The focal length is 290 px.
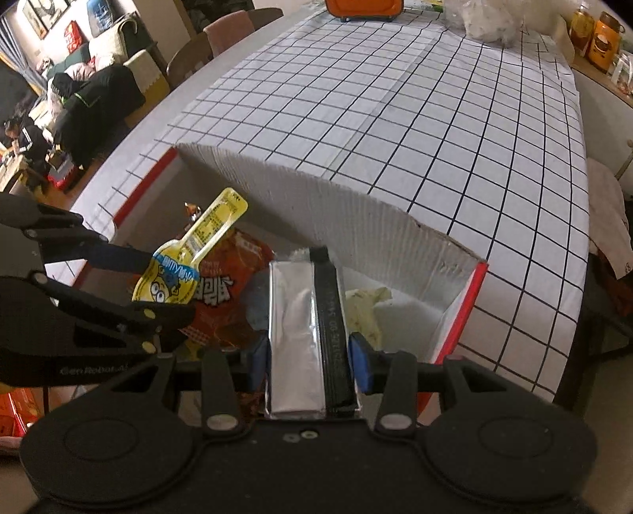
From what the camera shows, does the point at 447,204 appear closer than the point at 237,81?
Yes

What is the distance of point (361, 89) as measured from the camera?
1.284ft

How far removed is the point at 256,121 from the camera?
1.307 feet

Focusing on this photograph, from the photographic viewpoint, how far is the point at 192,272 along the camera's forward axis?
7.29 inches

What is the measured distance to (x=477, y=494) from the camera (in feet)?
0.107

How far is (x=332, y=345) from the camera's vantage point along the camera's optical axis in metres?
0.129

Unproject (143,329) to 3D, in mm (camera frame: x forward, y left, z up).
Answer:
(127, 83, -30)

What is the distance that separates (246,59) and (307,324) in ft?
2.056

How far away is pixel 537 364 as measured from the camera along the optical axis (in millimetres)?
201

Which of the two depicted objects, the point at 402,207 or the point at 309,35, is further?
the point at 309,35

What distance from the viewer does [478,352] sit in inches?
8.70

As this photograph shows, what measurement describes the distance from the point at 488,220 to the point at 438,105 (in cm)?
20.5

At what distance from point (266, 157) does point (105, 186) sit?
321 mm

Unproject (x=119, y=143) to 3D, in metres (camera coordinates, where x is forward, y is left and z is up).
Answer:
(1.461, 1.221, 0.803)

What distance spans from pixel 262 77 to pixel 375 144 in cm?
29.0

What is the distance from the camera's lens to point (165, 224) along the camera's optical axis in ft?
0.889

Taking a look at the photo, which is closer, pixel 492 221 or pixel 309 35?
pixel 492 221

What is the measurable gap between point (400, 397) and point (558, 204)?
355mm

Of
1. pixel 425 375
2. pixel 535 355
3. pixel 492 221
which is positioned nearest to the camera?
pixel 425 375

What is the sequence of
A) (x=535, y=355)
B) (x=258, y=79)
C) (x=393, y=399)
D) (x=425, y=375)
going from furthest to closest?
(x=258, y=79)
(x=535, y=355)
(x=425, y=375)
(x=393, y=399)

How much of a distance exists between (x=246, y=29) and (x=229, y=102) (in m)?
0.522

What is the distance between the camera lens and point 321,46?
1.581 ft

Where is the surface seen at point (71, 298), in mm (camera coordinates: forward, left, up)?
(98, 106, -13)
